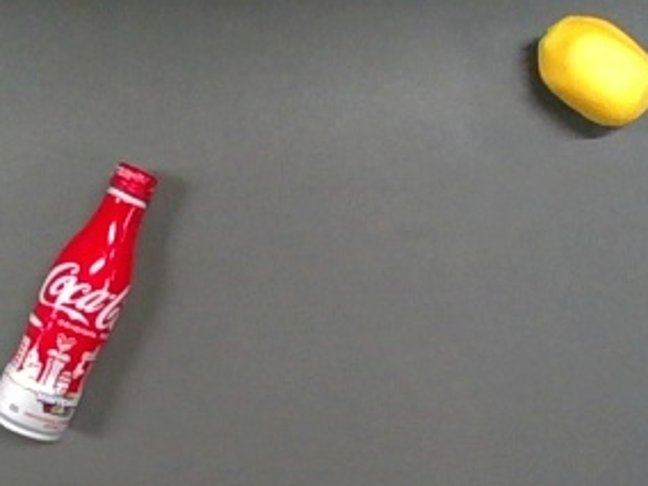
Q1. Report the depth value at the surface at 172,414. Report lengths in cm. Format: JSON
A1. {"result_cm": 59.9}

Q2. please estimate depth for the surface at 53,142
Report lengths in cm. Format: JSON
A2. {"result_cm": 58.9}

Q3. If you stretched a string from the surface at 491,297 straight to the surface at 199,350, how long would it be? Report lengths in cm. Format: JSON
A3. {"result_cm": 20.4}

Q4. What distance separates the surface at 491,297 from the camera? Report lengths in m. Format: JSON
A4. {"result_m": 0.612}

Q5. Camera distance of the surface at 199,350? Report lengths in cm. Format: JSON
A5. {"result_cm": 59.9}

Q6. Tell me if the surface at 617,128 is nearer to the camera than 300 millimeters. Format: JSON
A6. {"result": false}

